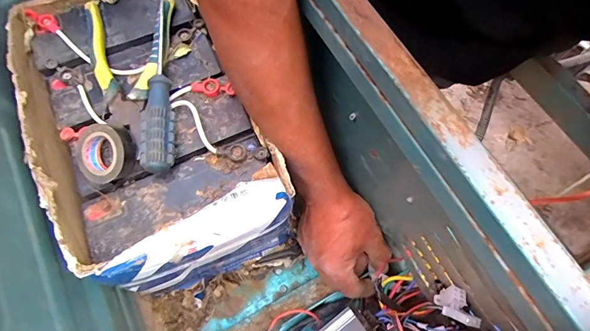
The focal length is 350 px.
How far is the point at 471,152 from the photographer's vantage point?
0.606 ft

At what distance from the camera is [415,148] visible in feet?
0.702

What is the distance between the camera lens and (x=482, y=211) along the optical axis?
7.10 inches

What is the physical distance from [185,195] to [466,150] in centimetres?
23.8

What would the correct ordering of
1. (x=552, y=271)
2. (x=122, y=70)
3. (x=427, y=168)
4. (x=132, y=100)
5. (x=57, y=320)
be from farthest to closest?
(x=122, y=70) → (x=132, y=100) → (x=57, y=320) → (x=427, y=168) → (x=552, y=271)

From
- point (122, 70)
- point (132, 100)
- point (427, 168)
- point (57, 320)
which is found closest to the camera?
point (427, 168)

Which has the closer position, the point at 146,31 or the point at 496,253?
the point at 496,253

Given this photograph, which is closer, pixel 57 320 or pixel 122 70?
pixel 57 320

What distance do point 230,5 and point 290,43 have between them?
50 mm

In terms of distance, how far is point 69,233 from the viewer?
0.938 feet

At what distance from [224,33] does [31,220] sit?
0.239 m

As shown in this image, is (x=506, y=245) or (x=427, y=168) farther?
(x=427, y=168)

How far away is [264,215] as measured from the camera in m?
0.317

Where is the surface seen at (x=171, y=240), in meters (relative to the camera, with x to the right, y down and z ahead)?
(-0.099, 0.061, 0.284)

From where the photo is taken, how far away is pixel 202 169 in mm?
335

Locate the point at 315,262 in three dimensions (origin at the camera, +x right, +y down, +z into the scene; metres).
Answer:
(0.022, 0.103, 0.378)

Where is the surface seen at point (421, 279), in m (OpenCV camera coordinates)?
(0.130, 0.117, 0.369)

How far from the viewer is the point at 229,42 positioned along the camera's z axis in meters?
0.249

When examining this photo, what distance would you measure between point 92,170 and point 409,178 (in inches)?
10.85

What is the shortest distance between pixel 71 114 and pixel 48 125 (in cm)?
3.5

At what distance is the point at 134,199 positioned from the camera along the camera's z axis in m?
0.324

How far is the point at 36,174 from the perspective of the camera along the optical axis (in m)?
0.298

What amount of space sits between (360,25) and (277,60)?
0.068 m
